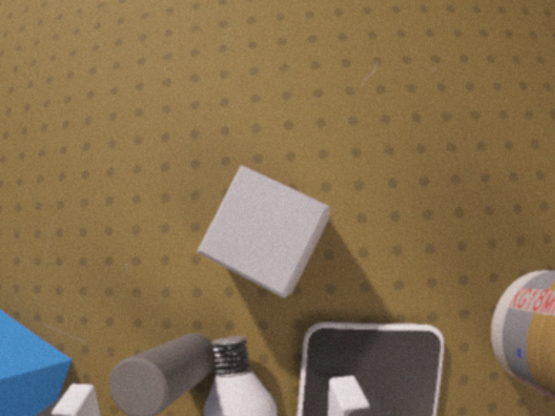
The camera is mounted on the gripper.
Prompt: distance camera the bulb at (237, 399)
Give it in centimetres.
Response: 17.9 cm

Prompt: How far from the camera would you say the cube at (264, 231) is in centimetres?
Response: 17.7 cm

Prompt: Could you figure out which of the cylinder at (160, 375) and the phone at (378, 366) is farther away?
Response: the phone

